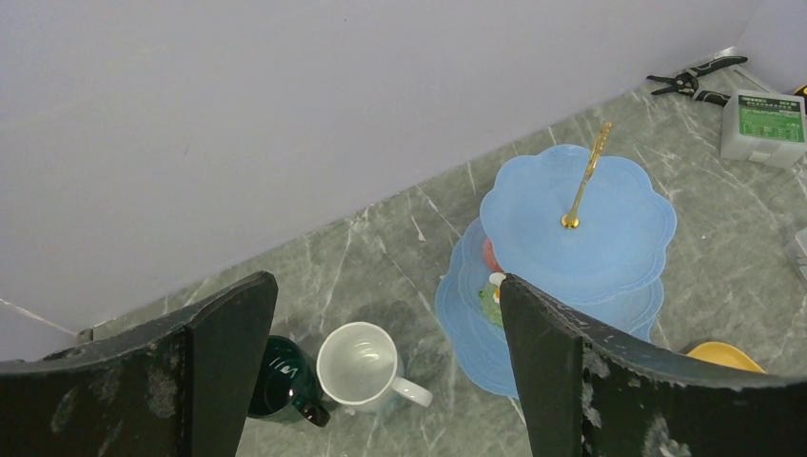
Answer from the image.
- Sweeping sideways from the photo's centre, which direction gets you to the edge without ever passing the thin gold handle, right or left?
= left
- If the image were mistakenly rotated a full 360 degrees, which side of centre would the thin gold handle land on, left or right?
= right
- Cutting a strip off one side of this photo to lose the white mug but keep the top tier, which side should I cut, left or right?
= left
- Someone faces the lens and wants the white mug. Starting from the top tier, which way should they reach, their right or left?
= right
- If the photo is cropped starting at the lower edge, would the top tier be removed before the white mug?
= no
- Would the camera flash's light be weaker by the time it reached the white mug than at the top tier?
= yes
